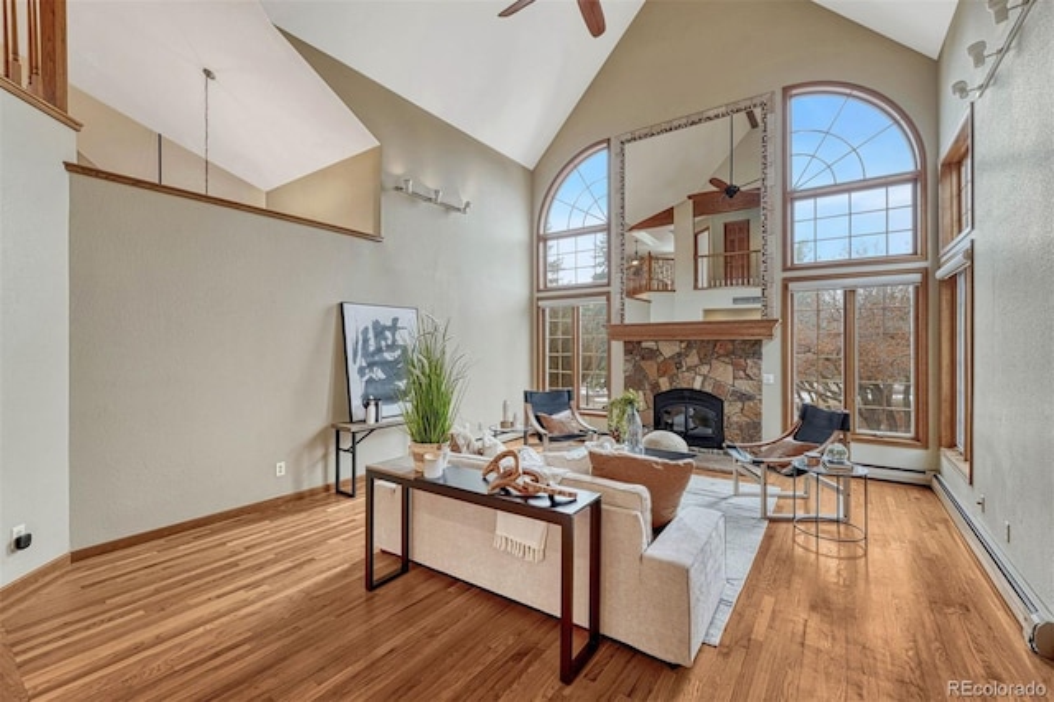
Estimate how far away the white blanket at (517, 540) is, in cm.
253.1
